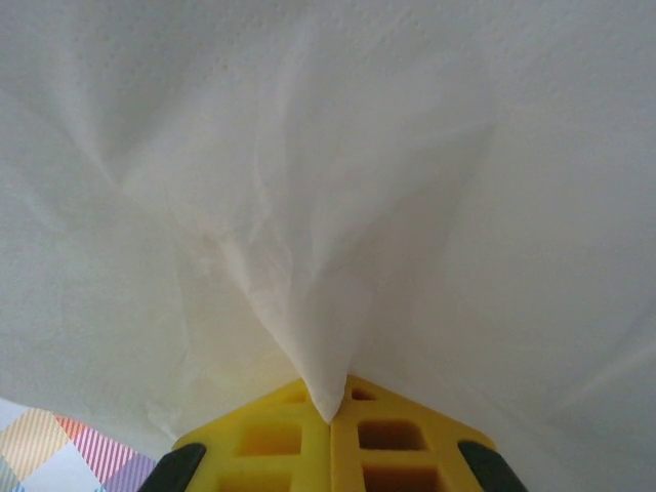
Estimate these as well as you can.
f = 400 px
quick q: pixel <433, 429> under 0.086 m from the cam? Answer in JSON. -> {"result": true}
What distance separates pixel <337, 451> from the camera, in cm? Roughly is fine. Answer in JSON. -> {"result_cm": 6}
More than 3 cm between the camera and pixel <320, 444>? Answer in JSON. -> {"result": true}
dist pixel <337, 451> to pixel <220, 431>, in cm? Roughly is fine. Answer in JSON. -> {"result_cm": 2}
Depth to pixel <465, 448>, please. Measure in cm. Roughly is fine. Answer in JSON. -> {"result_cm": 6}
